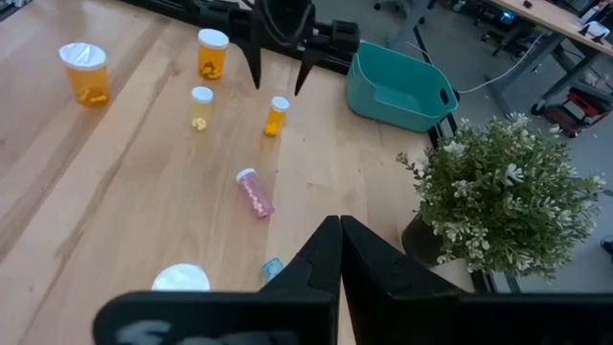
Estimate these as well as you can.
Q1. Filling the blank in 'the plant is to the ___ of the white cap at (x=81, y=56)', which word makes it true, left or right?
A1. right

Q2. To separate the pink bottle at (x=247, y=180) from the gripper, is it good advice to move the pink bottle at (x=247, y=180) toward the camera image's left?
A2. yes

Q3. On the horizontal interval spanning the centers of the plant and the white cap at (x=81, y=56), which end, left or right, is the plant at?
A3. right

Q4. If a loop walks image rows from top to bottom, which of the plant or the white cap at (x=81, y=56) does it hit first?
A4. the white cap

